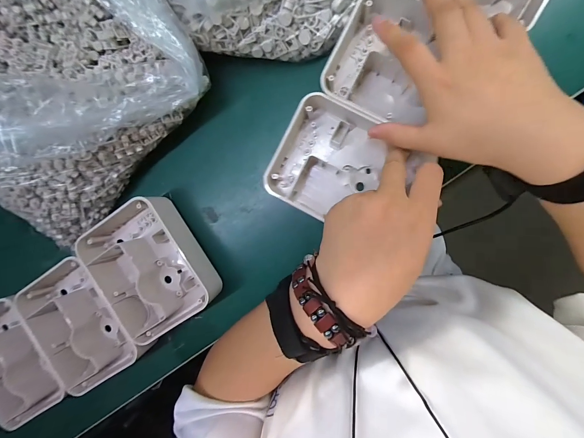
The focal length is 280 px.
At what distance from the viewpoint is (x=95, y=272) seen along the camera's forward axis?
0.29 metres

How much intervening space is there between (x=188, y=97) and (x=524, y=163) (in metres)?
0.26

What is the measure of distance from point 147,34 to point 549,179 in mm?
297

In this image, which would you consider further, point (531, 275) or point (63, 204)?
point (531, 275)

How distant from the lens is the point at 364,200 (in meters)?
0.20

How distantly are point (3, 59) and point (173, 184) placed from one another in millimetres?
175

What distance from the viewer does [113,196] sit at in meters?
0.30

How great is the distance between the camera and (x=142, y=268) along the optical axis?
0.944ft

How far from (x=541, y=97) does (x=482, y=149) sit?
43mm

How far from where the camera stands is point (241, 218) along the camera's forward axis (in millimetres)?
305

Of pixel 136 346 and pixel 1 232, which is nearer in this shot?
pixel 136 346

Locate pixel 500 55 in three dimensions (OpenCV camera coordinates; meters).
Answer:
(0.139, -0.109, 0.183)

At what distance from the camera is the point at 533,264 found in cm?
38.7

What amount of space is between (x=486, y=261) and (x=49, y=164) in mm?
547

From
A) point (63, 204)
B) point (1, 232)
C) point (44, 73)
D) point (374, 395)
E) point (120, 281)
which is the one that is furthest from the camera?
point (1, 232)

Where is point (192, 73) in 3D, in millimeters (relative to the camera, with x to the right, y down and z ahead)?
(-81, -120, 229)

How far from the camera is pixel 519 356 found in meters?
0.18

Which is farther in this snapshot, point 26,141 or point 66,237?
point 66,237

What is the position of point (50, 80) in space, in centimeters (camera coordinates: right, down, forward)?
(-20.0, -11.6, 23.5)

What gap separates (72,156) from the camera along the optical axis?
0.25m

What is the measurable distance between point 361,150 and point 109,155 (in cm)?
23.8

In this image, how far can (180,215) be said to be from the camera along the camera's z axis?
308 millimetres

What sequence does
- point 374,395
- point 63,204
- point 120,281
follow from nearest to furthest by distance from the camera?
point 374,395
point 63,204
point 120,281
